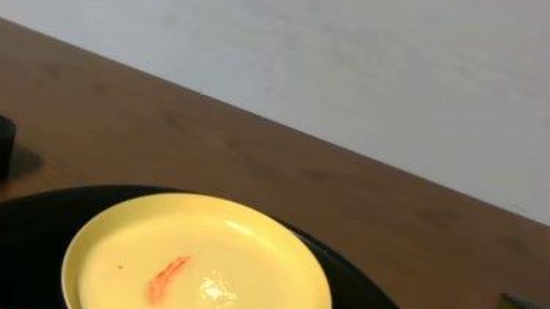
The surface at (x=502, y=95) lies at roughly 0.555 m from the camera.
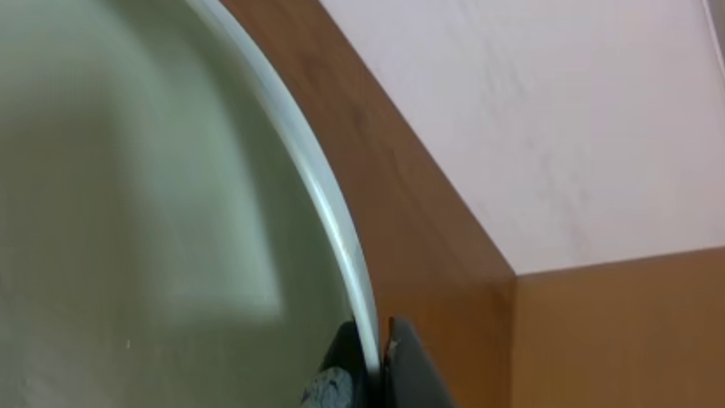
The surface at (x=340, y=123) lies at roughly 0.628 m from the camera.
